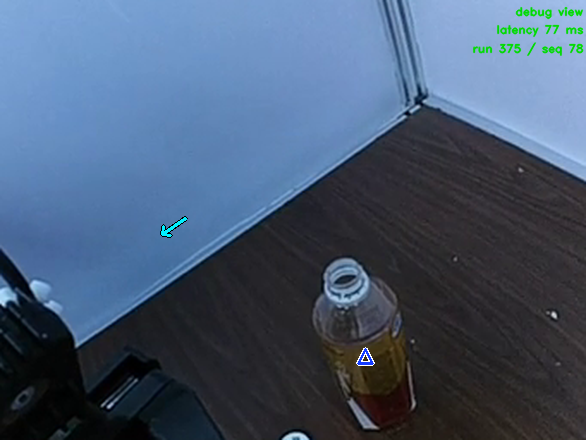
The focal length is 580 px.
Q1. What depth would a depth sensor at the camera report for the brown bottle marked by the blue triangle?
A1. 417 mm

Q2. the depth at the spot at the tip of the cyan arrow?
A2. 731 mm

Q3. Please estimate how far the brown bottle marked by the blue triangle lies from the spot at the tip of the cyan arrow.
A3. 391 mm

